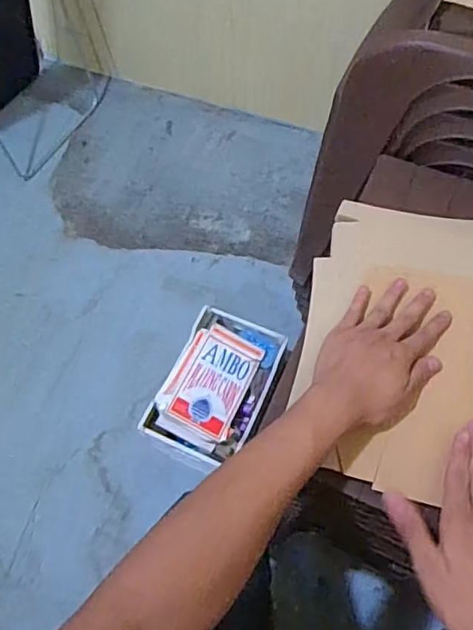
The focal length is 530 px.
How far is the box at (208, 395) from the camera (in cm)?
105.9
